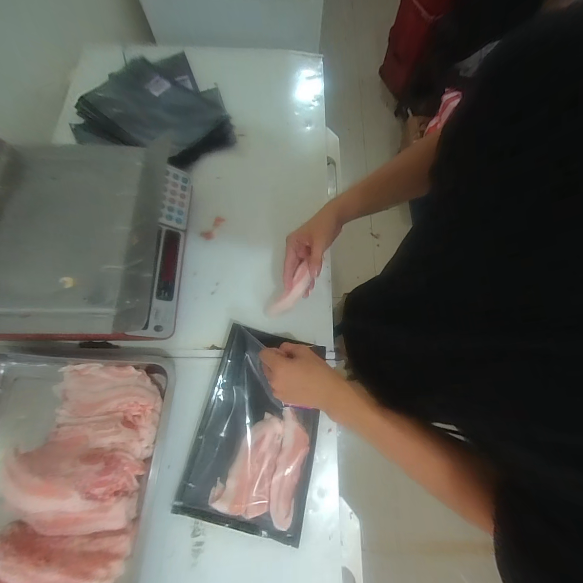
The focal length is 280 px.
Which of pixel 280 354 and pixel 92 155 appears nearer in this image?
pixel 280 354

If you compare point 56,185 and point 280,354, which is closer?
point 280,354

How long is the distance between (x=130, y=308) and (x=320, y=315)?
1.089ft

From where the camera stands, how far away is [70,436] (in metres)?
0.429

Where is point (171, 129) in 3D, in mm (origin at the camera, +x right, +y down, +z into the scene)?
(-290, -393, 671)

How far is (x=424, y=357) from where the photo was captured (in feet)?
1.342

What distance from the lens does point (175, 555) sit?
0.420 m

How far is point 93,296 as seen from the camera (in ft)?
1.401

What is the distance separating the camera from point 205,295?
547mm

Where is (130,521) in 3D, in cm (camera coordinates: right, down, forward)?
(-24.2, 34.6, 41.6)

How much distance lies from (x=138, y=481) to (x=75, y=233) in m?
0.405

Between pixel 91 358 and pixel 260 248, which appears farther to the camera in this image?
pixel 260 248

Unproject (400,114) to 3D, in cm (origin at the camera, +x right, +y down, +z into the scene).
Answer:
(74.1, -119.9, 188.0)

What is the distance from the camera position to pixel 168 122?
676mm

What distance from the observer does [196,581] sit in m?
0.408

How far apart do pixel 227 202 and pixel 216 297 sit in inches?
8.59

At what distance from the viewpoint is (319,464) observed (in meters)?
0.469

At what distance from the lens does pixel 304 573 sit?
1.386ft

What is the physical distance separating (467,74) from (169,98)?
1.464m

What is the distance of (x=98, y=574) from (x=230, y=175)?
71.5 centimetres

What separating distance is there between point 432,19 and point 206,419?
2168 mm
